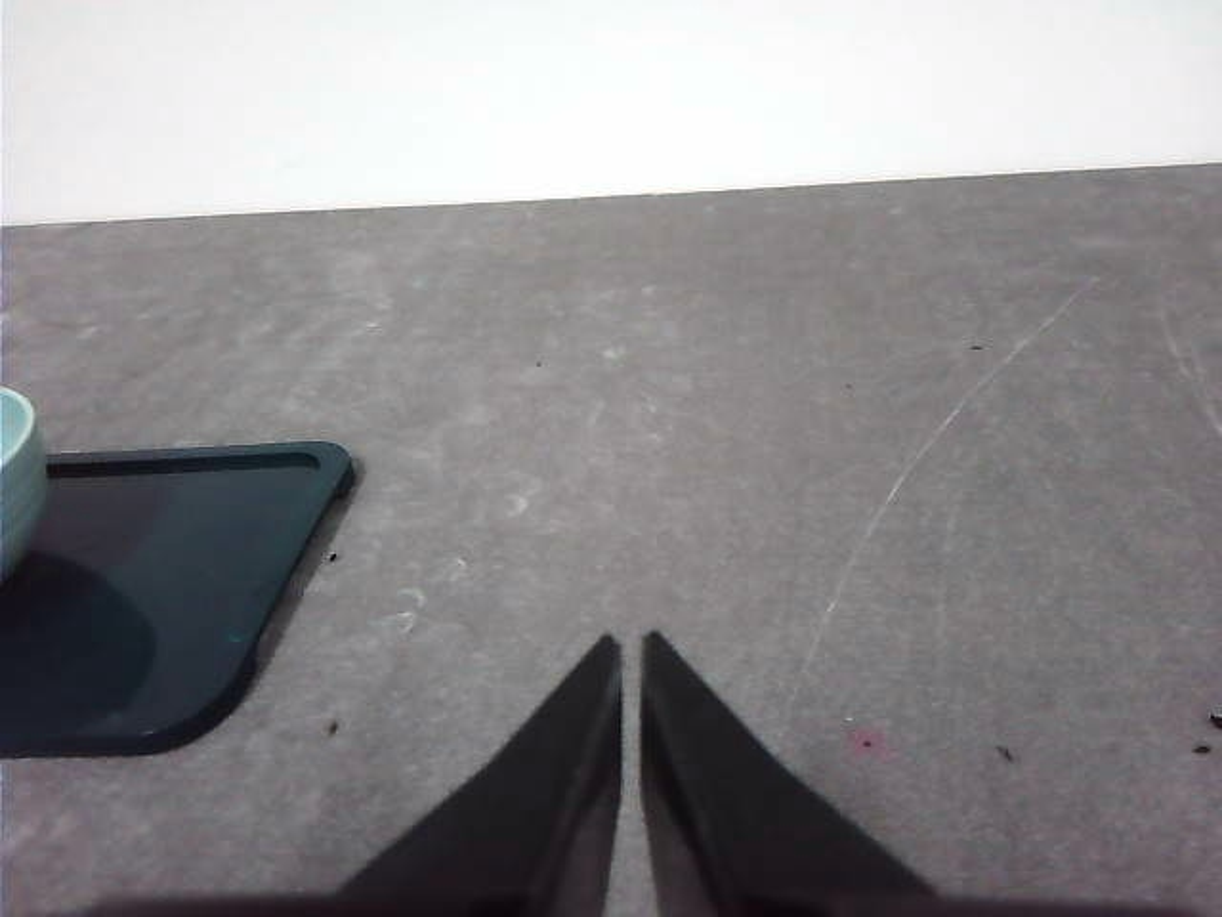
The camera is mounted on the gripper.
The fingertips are one hundred fifteen millimetres off the tabletop.
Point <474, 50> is one hundred nine millimetres above the tabletop.
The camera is two hundred eight millimetres above the tabletop.
